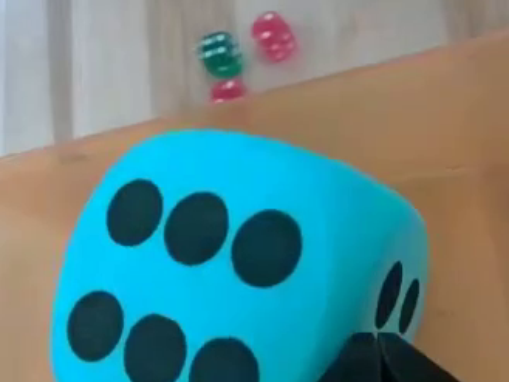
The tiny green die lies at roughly 8 inches from the camera.
